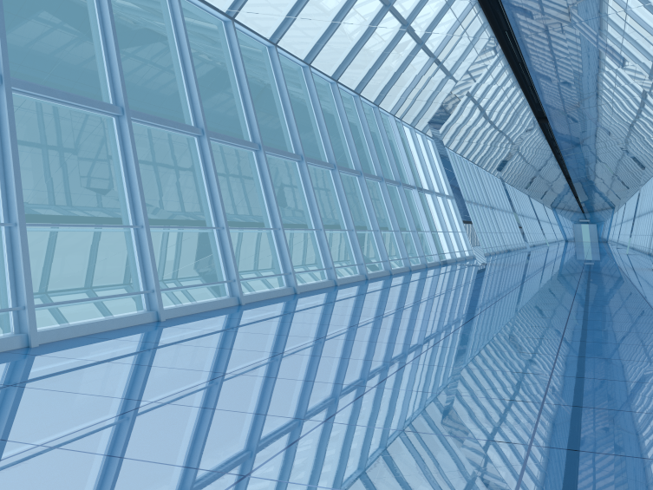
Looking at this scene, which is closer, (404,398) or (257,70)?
(404,398)

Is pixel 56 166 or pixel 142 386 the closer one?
pixel 142 386

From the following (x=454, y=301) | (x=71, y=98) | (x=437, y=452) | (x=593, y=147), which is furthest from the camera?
(x=593, y=147)

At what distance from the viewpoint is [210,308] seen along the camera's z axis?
945cm

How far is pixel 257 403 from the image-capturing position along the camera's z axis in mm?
4647

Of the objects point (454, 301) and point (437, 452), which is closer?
point (437, 452)

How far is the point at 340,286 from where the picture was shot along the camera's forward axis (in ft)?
45.2

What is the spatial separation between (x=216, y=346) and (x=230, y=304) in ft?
10.8

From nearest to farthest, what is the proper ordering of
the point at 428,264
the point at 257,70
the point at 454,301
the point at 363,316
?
the point at 363,316 < the point at 454,301 < the point at 428,264 < the point at 257,70

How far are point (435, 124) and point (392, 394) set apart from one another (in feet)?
64.7

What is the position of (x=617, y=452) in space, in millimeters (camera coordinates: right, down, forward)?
(1306, 867, 3891)

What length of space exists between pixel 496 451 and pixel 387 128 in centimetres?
3556

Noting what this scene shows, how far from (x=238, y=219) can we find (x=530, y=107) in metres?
19.5

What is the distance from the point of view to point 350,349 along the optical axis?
6688 millimetres

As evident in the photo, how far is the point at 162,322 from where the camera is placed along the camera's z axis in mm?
8222

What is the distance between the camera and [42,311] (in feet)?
144

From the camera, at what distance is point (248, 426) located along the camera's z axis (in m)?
4.15

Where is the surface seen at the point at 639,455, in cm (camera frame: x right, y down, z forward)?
(138, 87, 385)

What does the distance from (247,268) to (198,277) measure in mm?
3616

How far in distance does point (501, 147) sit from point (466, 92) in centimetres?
1221

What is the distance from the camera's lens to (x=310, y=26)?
11.8 m

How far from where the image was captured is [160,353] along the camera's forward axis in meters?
6.27

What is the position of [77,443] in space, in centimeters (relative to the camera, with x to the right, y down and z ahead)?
(-113, 85, 375)
